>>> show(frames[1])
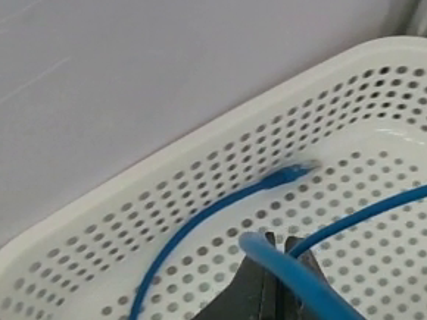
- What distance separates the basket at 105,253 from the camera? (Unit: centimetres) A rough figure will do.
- ~35 centimetres.
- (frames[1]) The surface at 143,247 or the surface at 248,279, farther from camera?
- The surface at 143,247.
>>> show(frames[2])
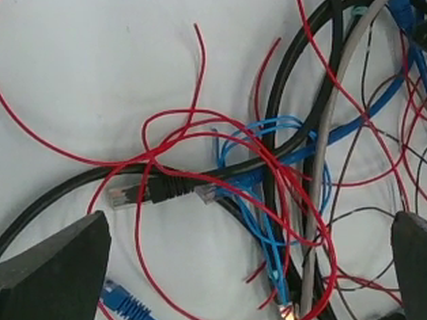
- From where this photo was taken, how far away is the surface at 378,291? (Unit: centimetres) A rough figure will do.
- ~34 centimetres.
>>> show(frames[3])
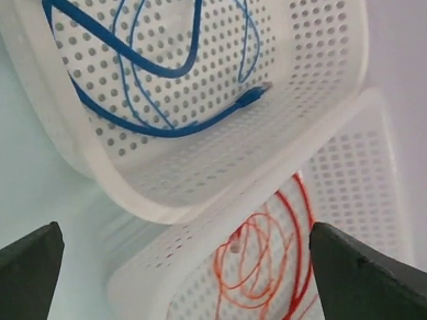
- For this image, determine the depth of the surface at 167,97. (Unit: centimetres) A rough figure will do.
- ~35 centimetres.
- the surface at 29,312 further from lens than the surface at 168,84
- No.
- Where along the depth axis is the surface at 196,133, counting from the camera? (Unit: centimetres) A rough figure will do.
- ~38 centimetres.
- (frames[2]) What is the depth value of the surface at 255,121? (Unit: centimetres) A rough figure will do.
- ~31 centimetres.
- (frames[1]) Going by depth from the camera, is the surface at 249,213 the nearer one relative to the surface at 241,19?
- No.
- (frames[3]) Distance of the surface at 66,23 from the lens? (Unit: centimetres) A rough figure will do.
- ~29 centimetres.
